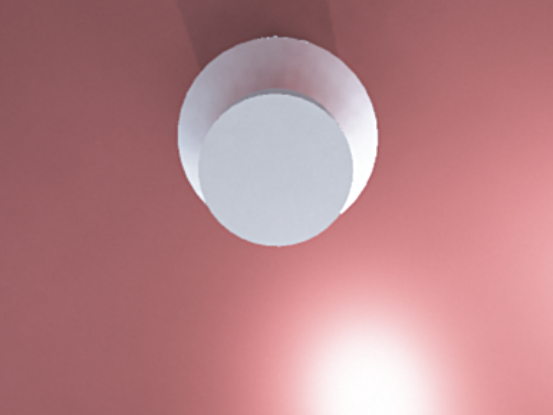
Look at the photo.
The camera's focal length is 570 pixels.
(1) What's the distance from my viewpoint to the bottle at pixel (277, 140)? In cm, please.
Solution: about 10.9cm
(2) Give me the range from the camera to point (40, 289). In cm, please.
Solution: about 24.6cm
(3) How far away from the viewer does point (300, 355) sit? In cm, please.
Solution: about 25.4cm
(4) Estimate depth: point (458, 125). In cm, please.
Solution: about 22.4cm
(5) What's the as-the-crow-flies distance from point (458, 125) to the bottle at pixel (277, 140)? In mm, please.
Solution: about 138mm
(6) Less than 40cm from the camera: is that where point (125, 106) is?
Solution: yes
